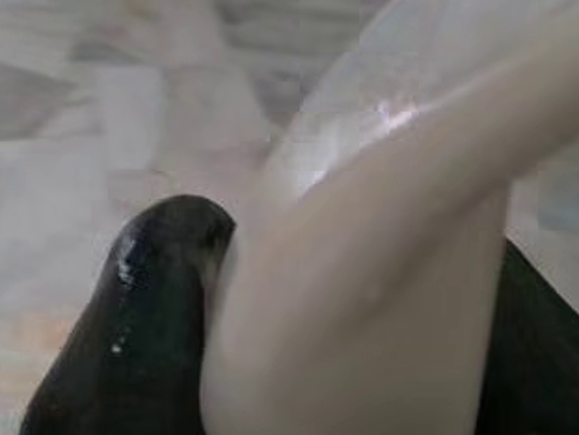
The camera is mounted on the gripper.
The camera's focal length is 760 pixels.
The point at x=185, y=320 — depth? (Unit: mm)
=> about 64 mm
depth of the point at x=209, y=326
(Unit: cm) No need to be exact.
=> about 6 cm
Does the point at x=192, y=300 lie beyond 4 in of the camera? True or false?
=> false
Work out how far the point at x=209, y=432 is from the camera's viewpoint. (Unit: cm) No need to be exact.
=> about 6 cm
